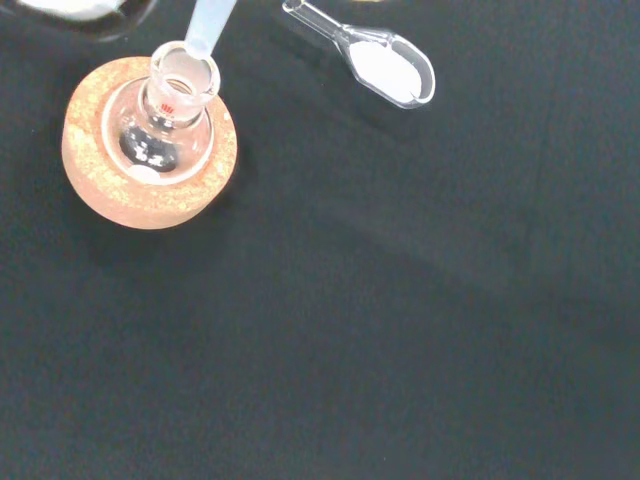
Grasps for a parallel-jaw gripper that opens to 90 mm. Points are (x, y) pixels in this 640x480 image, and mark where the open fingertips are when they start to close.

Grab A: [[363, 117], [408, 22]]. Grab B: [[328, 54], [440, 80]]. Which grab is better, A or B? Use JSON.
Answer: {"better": "A", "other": "slips"}

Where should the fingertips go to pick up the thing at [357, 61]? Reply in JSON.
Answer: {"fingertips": [[363, 106], [416, 37]]}

